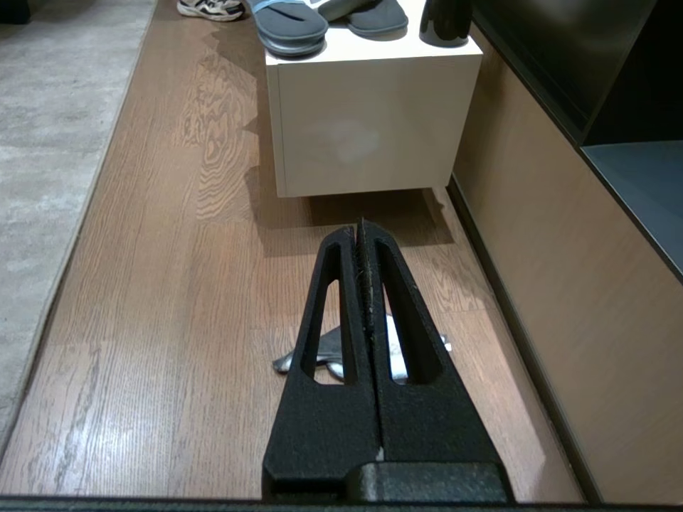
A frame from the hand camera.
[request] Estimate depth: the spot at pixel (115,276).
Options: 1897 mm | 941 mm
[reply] 941 mm
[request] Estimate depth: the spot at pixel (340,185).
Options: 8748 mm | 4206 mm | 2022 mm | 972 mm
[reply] 972 mm
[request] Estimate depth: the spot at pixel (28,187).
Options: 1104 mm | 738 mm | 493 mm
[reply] 1104 mm
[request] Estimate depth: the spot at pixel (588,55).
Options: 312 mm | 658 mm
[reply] 658 mm
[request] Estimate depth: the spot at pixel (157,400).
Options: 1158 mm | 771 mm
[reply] 771 mm
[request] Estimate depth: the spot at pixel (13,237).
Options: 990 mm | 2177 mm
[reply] 990 mm
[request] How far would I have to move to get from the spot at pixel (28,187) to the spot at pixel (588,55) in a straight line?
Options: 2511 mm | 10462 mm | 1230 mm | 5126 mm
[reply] 1230 mm
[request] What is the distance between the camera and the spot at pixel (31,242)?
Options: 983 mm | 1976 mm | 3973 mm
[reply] 983 mm
